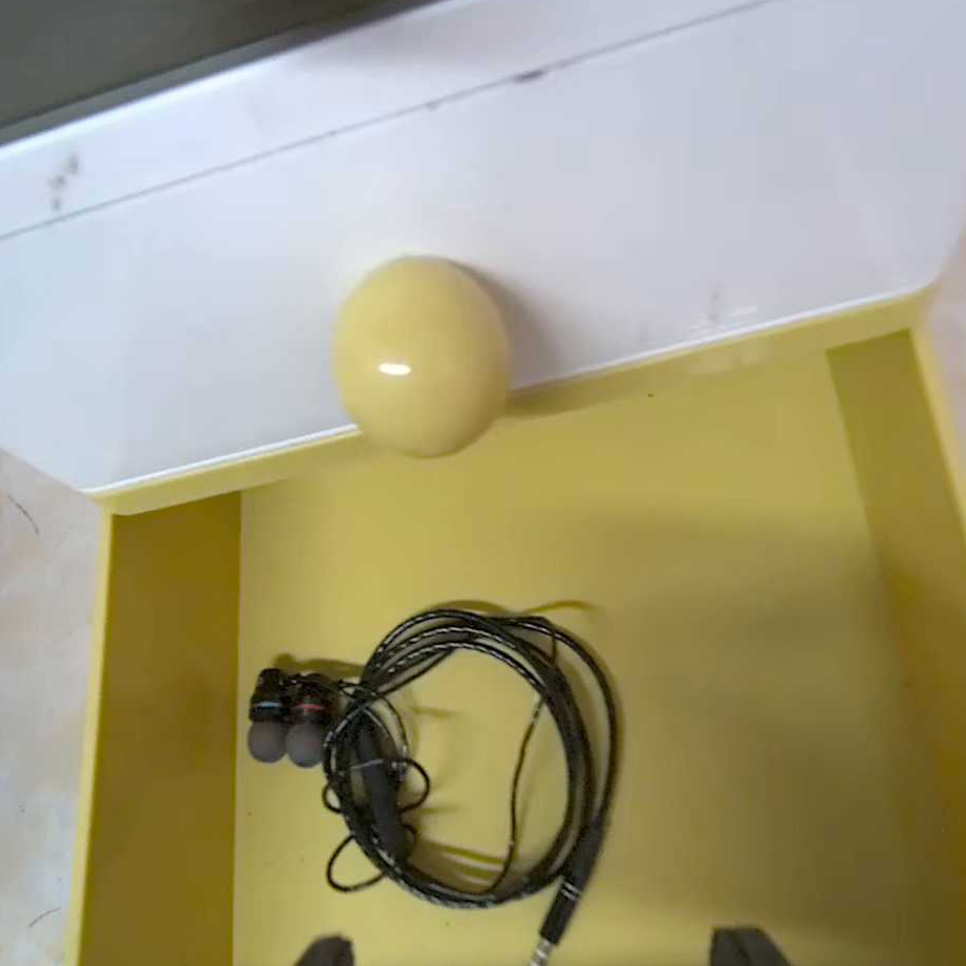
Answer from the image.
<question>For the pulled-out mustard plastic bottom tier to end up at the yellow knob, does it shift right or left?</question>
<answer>left</answer>
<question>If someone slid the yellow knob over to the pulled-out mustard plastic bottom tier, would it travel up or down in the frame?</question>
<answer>down</answer>
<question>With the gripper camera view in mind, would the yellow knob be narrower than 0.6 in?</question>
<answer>no</answer>
